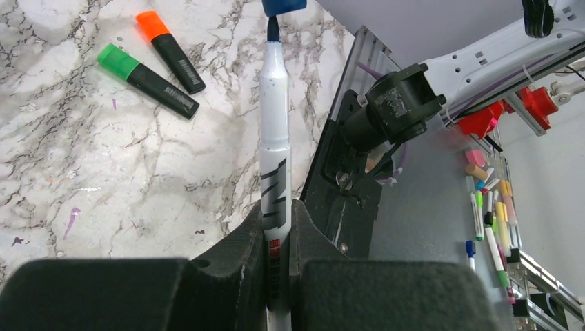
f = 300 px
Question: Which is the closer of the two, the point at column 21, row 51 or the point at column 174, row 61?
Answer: point at column 21, row 51

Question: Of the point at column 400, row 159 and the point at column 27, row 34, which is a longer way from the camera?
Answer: point at column 400, row 159

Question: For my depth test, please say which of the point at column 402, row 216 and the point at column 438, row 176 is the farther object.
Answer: point at column 438, row 176

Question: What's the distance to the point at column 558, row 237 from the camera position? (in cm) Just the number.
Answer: 196.4

